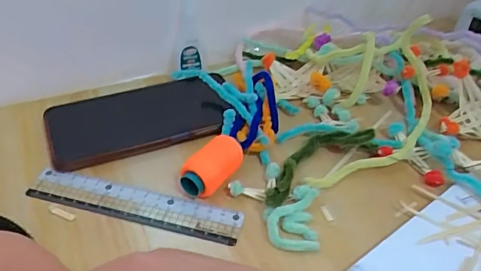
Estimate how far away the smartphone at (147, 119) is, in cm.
38.9
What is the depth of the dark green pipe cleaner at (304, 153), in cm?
34.8
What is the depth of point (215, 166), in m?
0.324
